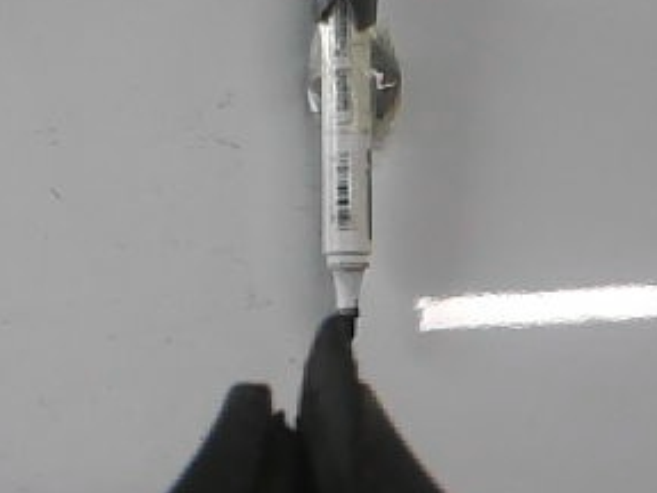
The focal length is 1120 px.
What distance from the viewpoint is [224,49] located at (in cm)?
36.3

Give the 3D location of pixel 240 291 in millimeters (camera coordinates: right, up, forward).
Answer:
(-28, -14, 352)

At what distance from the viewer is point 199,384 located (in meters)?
0.348

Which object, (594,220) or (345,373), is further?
(594,220)

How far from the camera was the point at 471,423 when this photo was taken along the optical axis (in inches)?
13.61

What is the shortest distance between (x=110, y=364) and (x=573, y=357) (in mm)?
143

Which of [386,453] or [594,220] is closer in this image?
[386,453]

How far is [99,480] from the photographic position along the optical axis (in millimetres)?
345

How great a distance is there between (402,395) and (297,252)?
55 millimetres

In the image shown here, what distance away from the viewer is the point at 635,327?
0.349 metres

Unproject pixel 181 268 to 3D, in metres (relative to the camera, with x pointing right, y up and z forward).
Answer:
(-0.047, -0.007, 0.353)

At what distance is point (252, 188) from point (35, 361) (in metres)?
0.087

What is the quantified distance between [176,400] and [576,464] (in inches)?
4.85

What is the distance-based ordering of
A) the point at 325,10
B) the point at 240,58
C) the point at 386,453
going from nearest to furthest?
the point at 386,453 → the point at 325,10 → the point at 240,58

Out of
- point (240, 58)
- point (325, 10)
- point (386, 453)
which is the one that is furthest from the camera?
point (240, 58)

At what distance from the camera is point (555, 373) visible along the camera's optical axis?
34.7cm

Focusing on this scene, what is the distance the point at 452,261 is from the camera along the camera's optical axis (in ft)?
1.156

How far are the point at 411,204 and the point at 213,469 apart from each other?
0.850 ft

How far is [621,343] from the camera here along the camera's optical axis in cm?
34.8

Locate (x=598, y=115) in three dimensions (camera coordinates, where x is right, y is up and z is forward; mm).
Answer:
(86, 42, 358)

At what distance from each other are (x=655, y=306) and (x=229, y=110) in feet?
0.484

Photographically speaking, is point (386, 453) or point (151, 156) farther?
point (151, 156)

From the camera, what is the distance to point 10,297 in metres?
0.352
